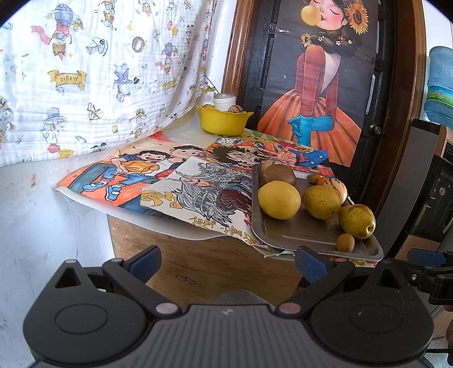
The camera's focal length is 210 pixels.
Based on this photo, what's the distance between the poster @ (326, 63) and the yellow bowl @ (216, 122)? Straight line: 0.739 m.
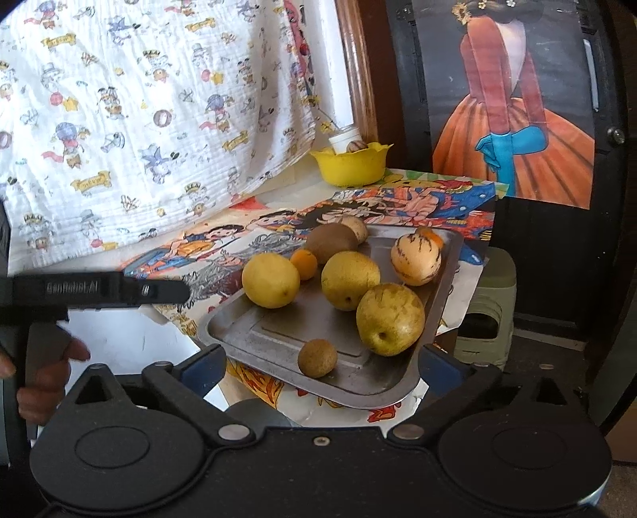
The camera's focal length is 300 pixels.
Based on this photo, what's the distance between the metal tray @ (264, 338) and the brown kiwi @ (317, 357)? Straight line: 0.075 m.
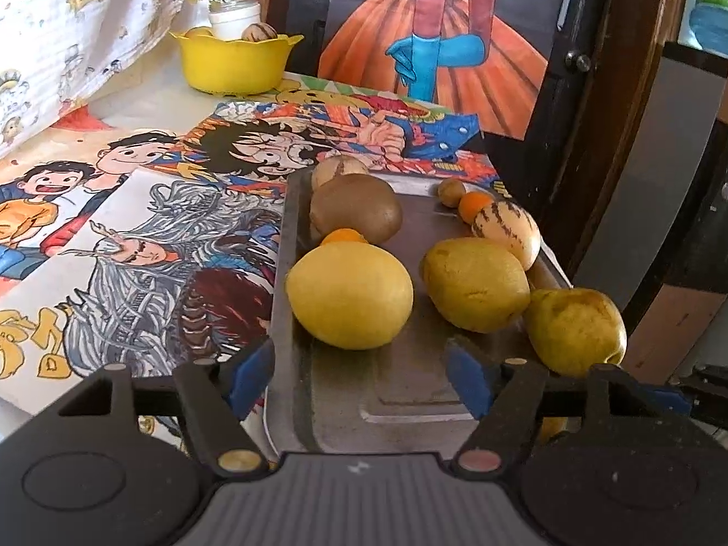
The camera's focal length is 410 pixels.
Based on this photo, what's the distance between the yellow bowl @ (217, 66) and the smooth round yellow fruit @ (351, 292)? Straight line: 0.506 m.
